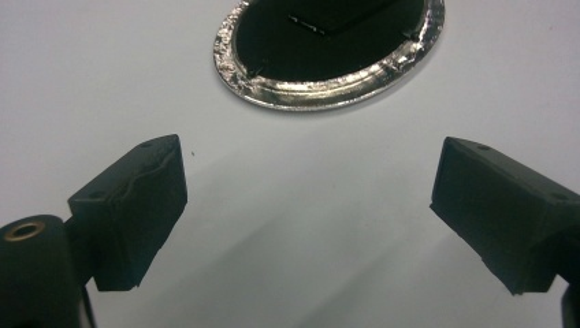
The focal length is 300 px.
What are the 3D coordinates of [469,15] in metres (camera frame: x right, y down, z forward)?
(0.123, -0.102, 0.202)

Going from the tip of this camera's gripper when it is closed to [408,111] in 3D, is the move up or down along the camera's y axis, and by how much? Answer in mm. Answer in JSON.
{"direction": "up", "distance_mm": 23}

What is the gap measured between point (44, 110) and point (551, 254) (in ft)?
0.715

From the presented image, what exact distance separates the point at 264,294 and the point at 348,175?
0.061 meters

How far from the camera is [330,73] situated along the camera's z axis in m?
0.158

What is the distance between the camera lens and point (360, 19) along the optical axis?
7.06 inches

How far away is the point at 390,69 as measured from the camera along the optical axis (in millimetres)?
163

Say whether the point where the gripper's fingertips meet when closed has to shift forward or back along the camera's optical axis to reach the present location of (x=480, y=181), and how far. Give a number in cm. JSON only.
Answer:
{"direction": "back", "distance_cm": 3.1}

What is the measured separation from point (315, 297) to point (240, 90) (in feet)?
0.359

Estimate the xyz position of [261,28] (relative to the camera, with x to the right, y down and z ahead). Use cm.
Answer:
(-1.7, -8.2, 17.8)

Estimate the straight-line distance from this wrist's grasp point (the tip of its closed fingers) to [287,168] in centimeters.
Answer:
3.1

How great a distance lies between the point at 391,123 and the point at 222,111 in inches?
3.47

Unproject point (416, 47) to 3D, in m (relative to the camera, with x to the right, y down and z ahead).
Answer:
(0.073, -0.068, 0.171)

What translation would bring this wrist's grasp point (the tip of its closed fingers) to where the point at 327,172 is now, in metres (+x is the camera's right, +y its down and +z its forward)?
(0.012, 0.009, 0.028)

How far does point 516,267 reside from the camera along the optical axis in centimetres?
6.7

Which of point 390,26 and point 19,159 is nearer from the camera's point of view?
point 19,159

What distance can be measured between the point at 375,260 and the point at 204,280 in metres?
0.065

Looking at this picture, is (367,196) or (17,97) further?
(17,97)

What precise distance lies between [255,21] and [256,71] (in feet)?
0.139

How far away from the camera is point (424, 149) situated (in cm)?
14.2

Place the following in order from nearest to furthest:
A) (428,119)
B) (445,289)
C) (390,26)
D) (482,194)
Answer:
(482,194)
(445,289)
(428,119)
(390,26)

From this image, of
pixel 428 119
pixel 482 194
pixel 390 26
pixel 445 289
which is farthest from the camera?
pixel 390 26

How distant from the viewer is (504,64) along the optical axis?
17.4 cm

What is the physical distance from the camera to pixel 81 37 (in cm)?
19.7

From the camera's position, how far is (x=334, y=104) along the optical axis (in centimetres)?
15.3

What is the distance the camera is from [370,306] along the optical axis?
10.4 centimetres
